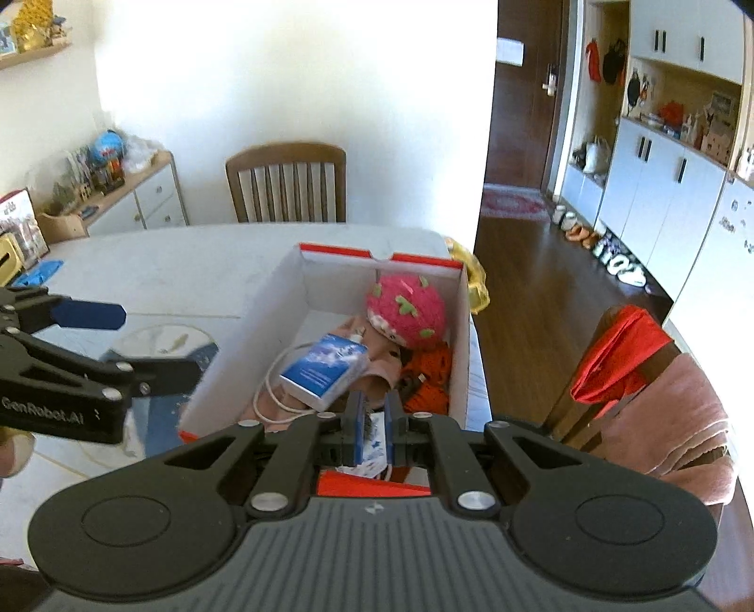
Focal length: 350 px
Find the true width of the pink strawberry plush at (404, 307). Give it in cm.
8.2 centimetres
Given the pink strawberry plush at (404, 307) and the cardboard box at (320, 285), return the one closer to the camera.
the pink strawberry plush
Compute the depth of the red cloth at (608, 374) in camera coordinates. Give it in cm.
40.1 centimetres
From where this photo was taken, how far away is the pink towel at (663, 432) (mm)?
286 millimetres
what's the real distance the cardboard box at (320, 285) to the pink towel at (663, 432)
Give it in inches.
18.4 inches
